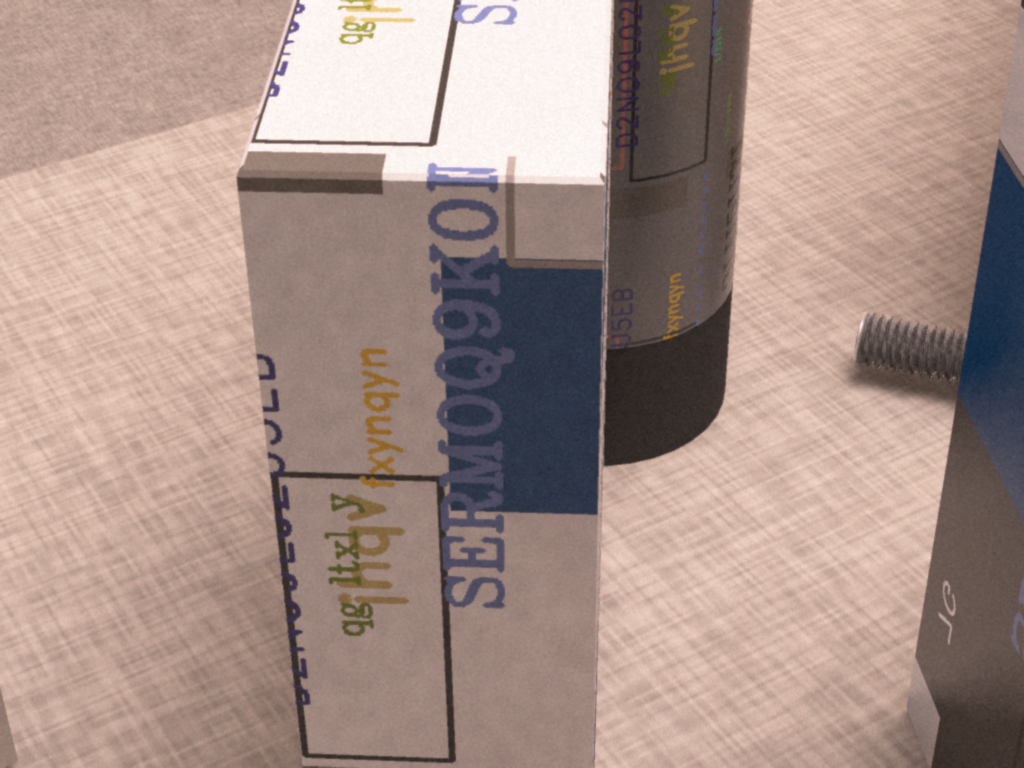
range to pixel 36,303: 23.5 in
Distance (pixel 981,664, pixel 466,465): 5.7 in
Euclidean pixel 789,573–pixel 36,303: 9.9 in
pixel 466,465 depth value: 12.4 in
pixel 981,664 depth from viewpoint: 15.8 in
